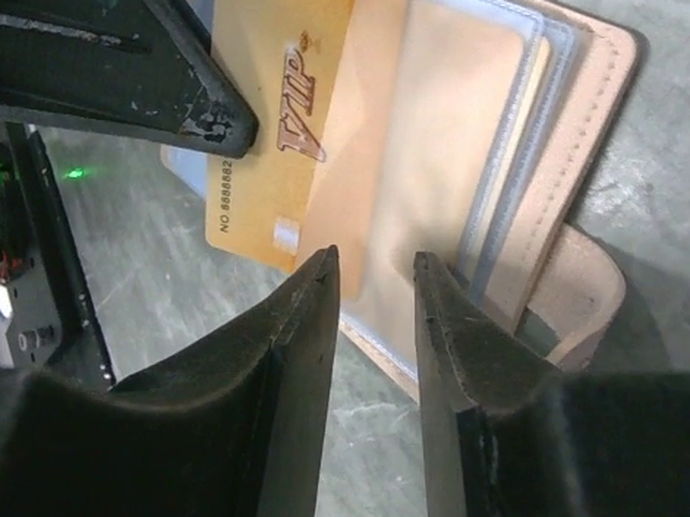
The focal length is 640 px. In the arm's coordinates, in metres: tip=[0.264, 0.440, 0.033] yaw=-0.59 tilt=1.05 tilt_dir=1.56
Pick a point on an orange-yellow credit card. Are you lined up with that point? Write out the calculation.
Orange-yellow credit card: at (286, 0)
Spot straight below the gripper: (429, 254)
Error right in the picture ≈ -0.033 m
Error up in the picture ≈ 0.066 m
Picture right, in the arm's axes = (cos(yaw), sin(yaw)) = (cos(-0.59), sin(-0.59)) = (0.831, -0.556)
Picture up, in the arm's axes = (-sin(yaw), cos(yaw)) = (0.556, 0.831)
Move = error right · picture right + error up · picture up = -0.033 · (0.831, -0.556) + 0.066 · (0.556, 0.831) = (0.009, 0.073) m
Target = tip + move = (0.264, 0.440) + (0.009, 0.073) = (0.273, 0.513) m
Distance to move = √(0.009² + 0.073²) = 0.074 m
Lined up (within 0.02 m)? 0.074 ≥ 0.02, so no
